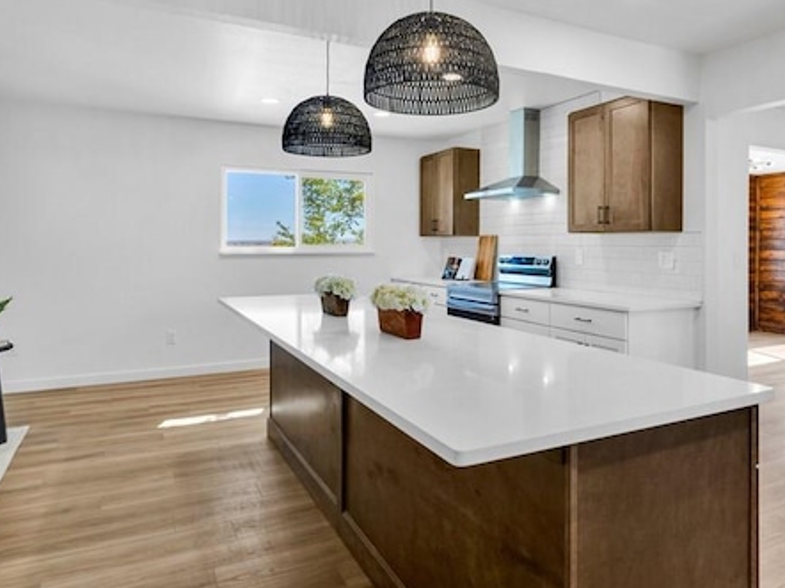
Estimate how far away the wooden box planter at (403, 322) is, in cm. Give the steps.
Edges: (377, 320), (423, 322)
Physical span ≈ 19.1 cm
Span in pixels = √((423 − 377)² + (322 − 320)²) = 46 px
Focal length ≈ 600 px
Distance = focal length × physical span / span in pixels = 600 × 19.1 / 46 = 249.1 cm
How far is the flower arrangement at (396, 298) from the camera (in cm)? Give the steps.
Edges: (371, 295), (429, 299)
Physical span ≈ 24.3 cm
Span in pixels = √((429 − 371)² + (299 − 295)²) = 58 px
Distance = focal length × physical span / span in pixels = 600 × 24.3 / 58 = 251.4 cm
